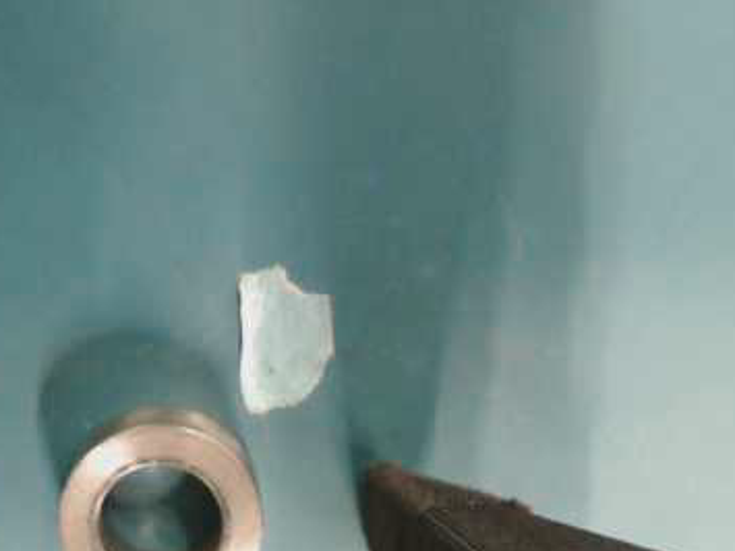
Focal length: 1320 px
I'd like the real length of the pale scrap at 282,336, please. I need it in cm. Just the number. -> 1.8
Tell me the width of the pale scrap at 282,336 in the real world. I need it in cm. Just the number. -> 1.2
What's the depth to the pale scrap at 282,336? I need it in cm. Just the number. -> 16.5
